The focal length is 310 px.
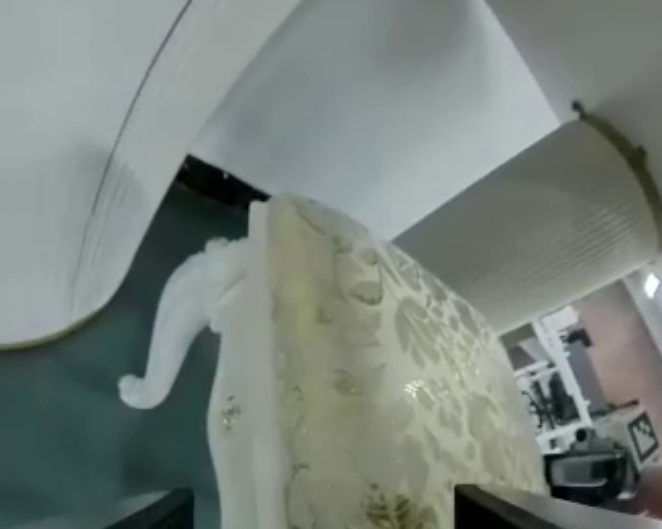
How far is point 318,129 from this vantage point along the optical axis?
2.890 feet

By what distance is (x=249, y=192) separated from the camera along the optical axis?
1.004 metres

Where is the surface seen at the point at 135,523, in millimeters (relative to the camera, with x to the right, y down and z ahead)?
(-42, 52, 43)

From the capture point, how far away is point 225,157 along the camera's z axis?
89.4cm

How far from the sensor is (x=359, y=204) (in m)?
1.114

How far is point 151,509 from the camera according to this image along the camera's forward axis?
0.162ft

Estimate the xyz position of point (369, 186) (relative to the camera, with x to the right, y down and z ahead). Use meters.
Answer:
(0.130, -0.267, 1.061)

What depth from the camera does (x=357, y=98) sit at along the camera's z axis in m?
0.833

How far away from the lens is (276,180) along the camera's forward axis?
3.227ft

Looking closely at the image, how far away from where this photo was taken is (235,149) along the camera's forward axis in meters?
0.877

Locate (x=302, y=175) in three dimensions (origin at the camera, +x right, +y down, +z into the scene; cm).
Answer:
(-8.8, -28.2, 99.0)

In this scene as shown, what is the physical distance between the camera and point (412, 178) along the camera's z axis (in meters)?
1.058
